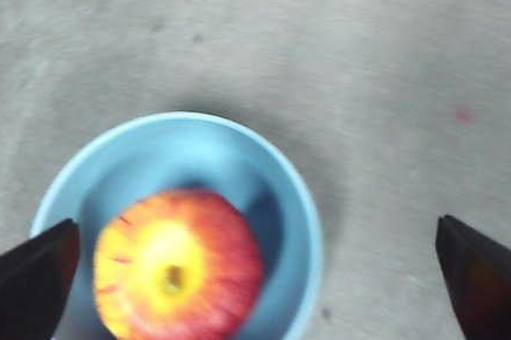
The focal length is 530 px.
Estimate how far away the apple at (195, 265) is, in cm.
20.7
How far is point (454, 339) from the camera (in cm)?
27.3
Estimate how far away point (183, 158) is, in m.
0.27
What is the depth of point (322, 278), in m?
0.28
